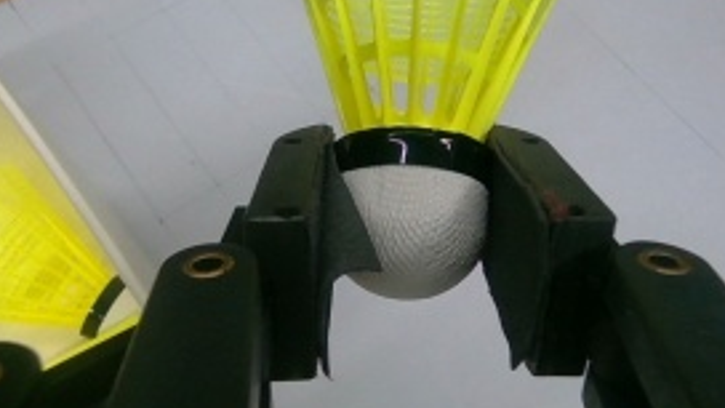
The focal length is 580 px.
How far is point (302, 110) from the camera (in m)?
0.29
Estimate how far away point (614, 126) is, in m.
0.30
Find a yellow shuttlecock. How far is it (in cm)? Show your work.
Position in the image: (1, 262)
Opposite edges: (5, 318), (20, 172)
Apparent size = sqrt((20 - 5)**2 + (318 - 172)**2) = 147 px
Actual size ~ 5.4 cm
Distance from the camera = focal length * actual size / apparent size = 580 * 5.4 / 147 = 21.3 cm
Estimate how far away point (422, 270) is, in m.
0.10
